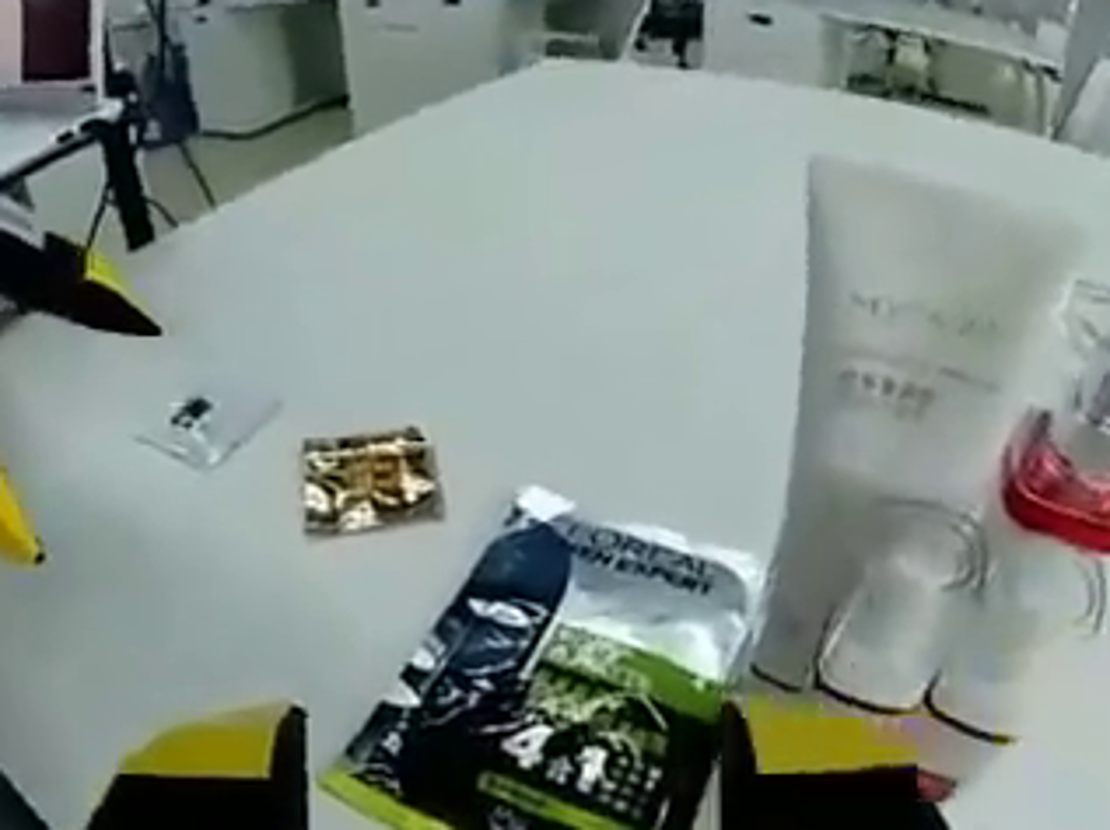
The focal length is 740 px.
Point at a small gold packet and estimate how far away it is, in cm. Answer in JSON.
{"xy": [365, 485], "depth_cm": 33.7}
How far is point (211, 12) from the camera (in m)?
3.099
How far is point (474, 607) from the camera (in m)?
0.274
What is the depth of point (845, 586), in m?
0.163
